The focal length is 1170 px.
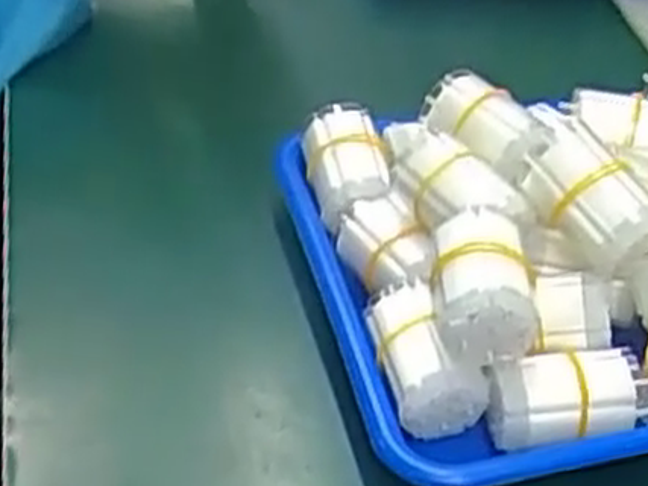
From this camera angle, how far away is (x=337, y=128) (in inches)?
23.10

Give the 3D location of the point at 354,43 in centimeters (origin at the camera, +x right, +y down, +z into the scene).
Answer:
(2.2, -13.6, 82.3)

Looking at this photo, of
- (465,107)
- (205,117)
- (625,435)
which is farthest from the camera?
(205,117)

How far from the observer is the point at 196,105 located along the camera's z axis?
783 mm

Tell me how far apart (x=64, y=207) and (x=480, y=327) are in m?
0.306

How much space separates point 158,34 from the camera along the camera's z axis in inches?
33.86

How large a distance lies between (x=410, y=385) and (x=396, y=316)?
35 millimetres

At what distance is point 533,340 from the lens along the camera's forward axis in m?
0.472

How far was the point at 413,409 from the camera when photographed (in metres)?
0.467

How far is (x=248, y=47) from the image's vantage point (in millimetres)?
858

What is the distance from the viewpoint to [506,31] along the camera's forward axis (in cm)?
82.7

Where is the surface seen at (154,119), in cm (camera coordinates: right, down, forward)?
(-10.7, -7.7, 76.9)

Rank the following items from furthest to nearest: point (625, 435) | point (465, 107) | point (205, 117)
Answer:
1. point (205, 117)
2. point (465, 107)
3. point (625, 435)

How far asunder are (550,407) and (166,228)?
290 mm

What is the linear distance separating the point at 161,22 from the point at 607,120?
41.4 centimetres

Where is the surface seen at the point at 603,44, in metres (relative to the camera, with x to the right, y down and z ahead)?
(0.197, -0.138, 0.825)

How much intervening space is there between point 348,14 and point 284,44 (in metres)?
0.065

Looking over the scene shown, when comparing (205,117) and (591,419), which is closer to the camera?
(591,419)

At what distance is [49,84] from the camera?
0.755m

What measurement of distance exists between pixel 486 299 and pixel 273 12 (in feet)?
1.517

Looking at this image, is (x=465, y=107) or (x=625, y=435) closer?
(x=625, y=435)

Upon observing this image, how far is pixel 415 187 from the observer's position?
52.7cm
